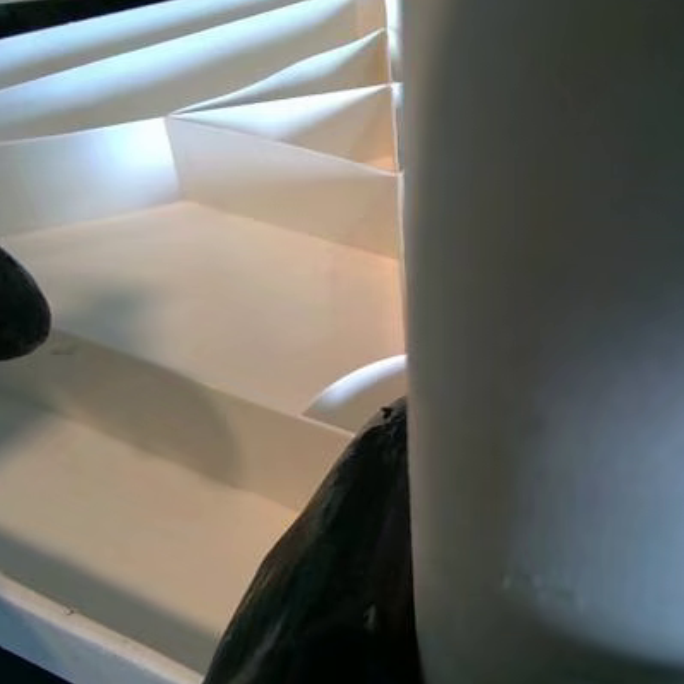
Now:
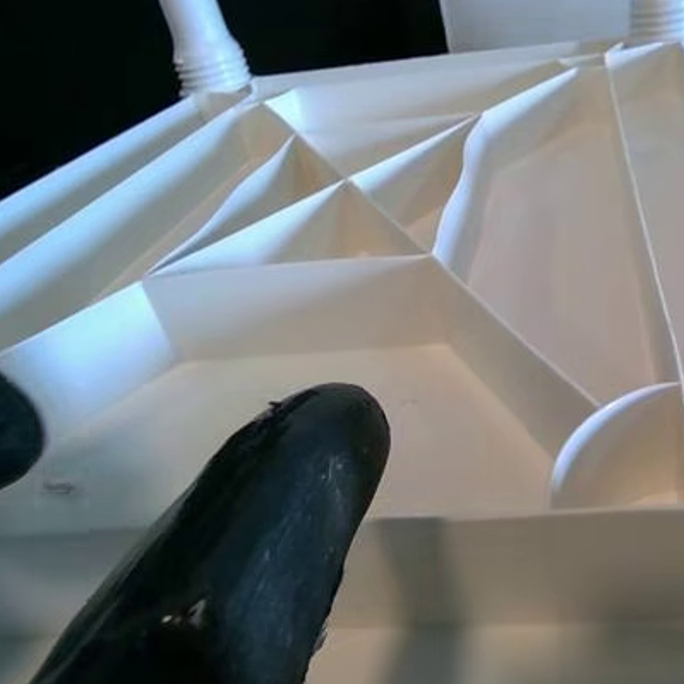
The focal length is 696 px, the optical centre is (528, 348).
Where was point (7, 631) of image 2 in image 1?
out of view
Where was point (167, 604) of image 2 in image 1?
on the gripper
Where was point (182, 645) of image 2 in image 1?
on the gripper
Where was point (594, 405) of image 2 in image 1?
[386, 358]
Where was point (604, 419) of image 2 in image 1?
[383, 372]
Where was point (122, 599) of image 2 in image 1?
on the gripper
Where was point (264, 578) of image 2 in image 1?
on the gripper
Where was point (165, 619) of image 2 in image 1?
on the gripper
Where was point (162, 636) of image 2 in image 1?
on the gripper
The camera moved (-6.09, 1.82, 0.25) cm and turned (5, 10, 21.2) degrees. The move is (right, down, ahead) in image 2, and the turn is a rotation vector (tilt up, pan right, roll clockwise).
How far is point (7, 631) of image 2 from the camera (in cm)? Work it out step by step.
In image 1: out of view, so can't triangulate
Depth ≈ 12.4 cm
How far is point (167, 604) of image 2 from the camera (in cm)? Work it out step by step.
In image 1: it moves with the camera, so can't triangulate
Depth ≈ 5.9 cm
